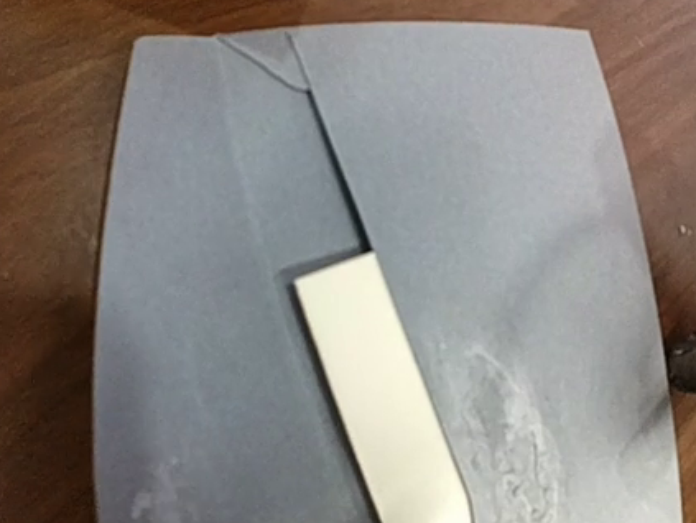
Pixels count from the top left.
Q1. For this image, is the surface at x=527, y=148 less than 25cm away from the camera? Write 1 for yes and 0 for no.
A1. 1

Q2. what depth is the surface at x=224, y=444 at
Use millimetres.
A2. approx. 99mm

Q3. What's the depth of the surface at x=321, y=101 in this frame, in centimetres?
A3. approx. 11.2cm

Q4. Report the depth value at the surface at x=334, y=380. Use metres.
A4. approx. 0.108m

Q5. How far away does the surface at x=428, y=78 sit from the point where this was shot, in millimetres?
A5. approx. 124mm

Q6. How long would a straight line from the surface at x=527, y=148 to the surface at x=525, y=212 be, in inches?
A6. approx. 0.7in

